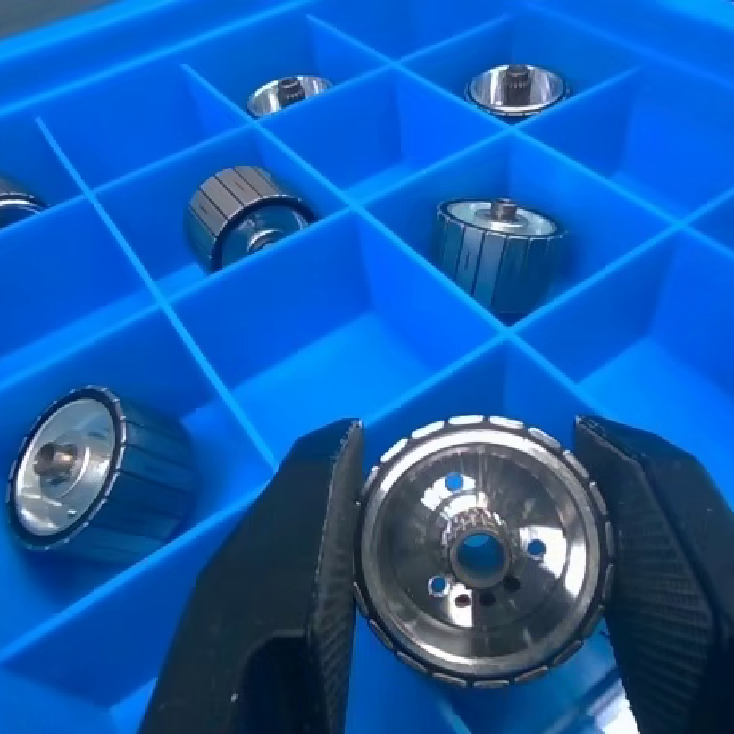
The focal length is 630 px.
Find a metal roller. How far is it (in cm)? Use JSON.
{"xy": [484, 573], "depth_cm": 8.0}
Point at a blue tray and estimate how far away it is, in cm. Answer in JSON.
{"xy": [725, 160], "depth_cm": 17.4}
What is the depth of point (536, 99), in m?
0.206
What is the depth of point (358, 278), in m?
0.168
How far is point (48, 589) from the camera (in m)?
0.124
